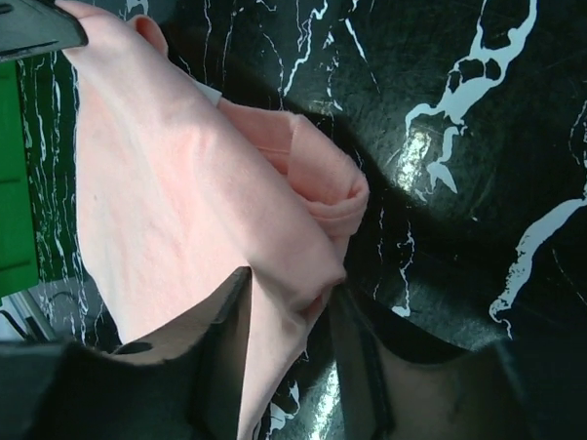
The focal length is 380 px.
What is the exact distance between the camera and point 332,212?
0.145 meters

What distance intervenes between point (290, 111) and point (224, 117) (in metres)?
0.029

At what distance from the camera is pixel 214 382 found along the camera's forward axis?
69 millimetres

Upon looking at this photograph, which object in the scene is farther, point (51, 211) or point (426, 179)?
point (51, 211)

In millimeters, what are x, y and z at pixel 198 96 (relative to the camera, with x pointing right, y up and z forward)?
(-43, 56, 172)

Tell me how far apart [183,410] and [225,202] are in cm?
9.7

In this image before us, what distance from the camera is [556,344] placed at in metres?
0.034

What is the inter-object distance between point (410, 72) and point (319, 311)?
95mm

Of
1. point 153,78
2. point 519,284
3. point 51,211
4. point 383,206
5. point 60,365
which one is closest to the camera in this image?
point 60,365

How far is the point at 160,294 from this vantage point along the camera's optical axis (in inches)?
9.16

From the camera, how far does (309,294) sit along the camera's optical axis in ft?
0.459

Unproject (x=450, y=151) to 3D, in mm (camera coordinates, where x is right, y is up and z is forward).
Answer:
(55, 24, 132)

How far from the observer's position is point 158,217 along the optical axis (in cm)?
21.4

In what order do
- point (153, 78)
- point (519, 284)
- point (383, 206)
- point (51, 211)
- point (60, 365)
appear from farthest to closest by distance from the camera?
point (51, 211), point (153, 78), point (383, 206), point (519, 284), point (60, 365)

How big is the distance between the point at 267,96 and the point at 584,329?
154 millimetres

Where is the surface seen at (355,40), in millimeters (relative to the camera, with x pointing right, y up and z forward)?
(24, 69, 148)

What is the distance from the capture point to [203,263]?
0.191 m

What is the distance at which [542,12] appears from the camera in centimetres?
10.8

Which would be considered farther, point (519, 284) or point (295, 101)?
point (295, 101)

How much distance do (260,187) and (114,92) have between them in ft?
0.355

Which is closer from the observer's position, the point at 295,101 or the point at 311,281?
the point at 311,281

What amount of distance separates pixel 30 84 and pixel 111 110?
0.926 feet

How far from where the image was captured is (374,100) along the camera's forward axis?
0.483 ft
